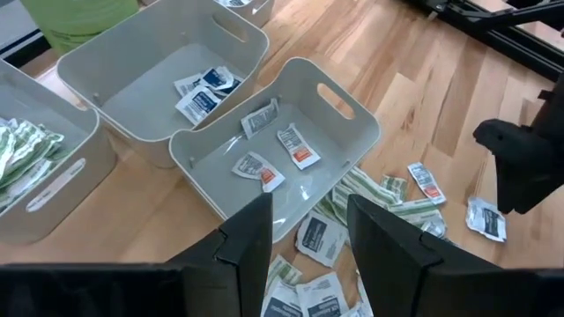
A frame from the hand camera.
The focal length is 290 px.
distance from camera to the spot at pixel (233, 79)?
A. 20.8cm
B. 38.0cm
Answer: B. 38.0cm
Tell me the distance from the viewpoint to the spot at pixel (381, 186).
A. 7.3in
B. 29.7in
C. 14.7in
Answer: C. 14.7in
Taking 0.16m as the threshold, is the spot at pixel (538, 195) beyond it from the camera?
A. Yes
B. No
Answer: A. Yes
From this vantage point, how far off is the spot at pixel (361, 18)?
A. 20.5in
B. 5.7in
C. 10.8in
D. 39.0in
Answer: A. 20.5in
